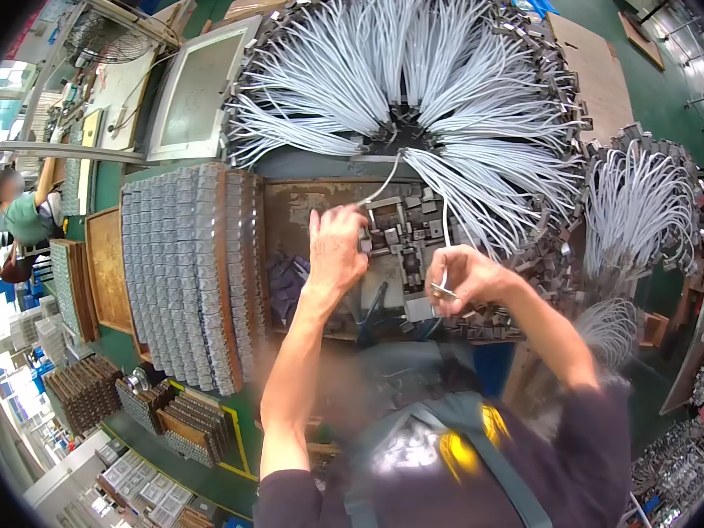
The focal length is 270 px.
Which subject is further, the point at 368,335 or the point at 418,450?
the point at 368,335

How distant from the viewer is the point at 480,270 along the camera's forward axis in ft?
1.05

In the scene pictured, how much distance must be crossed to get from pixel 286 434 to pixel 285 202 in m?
0.52

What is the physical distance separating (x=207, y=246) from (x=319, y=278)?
9.85 inches

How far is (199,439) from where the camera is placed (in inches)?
57.95

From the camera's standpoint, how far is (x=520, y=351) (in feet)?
2.31

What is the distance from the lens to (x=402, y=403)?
35.7 cm

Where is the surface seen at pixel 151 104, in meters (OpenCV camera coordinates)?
(-0.839, -0.647, 0.737)

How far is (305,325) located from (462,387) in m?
0.26

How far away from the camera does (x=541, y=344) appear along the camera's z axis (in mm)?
327

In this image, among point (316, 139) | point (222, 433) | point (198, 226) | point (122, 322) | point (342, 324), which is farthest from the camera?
point (222, 433)

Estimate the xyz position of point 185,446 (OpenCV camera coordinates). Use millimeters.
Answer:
(-1370, 1472, 1502)

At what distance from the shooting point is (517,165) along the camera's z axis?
0.45 metres

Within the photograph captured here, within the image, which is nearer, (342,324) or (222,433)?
(342,324)

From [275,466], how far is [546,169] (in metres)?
0.70

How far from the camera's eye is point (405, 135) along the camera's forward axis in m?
0.62

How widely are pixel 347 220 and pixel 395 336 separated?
0.36m

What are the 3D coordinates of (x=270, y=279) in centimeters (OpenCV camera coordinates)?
(-20.3, 3.9, 65.7)

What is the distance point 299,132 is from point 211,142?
34.2 centimetres

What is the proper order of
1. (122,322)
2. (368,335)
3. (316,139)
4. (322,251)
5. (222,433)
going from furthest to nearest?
(222,433) > (122,322) > (368,335) > (316,139) > (322,251)

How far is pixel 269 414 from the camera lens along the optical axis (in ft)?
1.07

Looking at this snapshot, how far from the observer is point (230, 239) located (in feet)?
1.72

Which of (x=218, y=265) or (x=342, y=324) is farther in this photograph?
(x=342, y=324)
